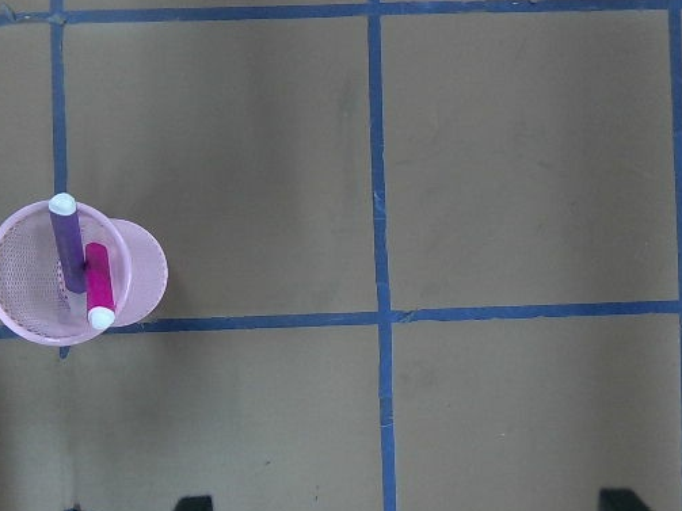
1. Say the depth of the point at 117,153. Reply in plain English.
In camera coordinates, the point at 117,153 has a depth of 494 millimetres.
2. Estimate how far from the lens the point at 670,128 is. Reply in plain English.
In camera coordinates, the point at 670,128 has a depth of 495 millimetres.
3. Is it more than 300 millimetres from the camera to the point at 529,499? True or false?
true
4. I want to know how far the point at 194,353 is from the camera. Reply in plain English.
The point at 194,353 lies at roughly 489 millimetres from the camera.
5. Let me know whether the point at 186,388 is farther from the camera than 1000 millimetres. True or false?
false
